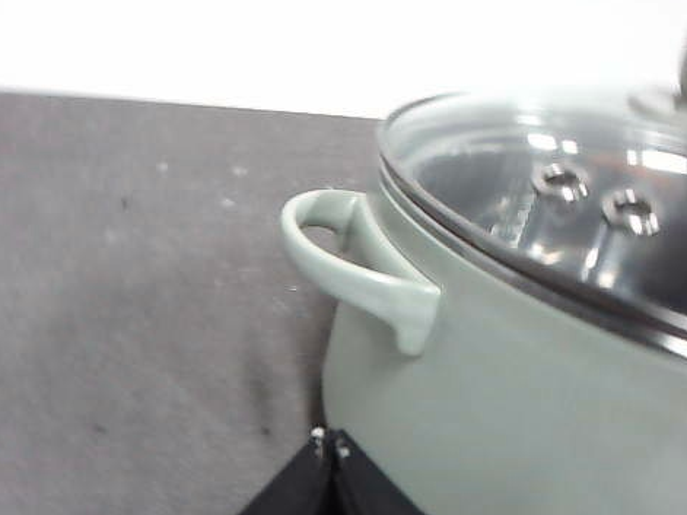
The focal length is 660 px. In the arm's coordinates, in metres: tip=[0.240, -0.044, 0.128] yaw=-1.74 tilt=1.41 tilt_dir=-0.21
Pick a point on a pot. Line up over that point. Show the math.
Pot: at (557, 275)
Spot straight below the gripper: below the picture
Gap right in the picture ≈ 0.054 m
Gap up in the picture ≈ 0.061 m
Picture right, in the arm's axes = (cos(yaw), sin(yaw)) = (cos(-1.74), sin(-1.74)) = (-0.168, -0.986)
Picture up, in the arm's axes = (-sin(yaw), cos(yaw)) = (0.986, -0.168)
Move = gap right * picture right + gap up * picture up = 0.054 * (-0.168, -0.986) + 0.061 * (0.986, -0.168) = (0.051, -0.063) m
Goal = tip + move = (0.240, -0.044) + (0.051, -0.063) = (0.291, -0.107) m
Distance to move = sqrt(0.051^2 + (-0.063)^2) = 0.081 m
Already lined up (within 0.02 m)? 0.081 >= 0.02, so no
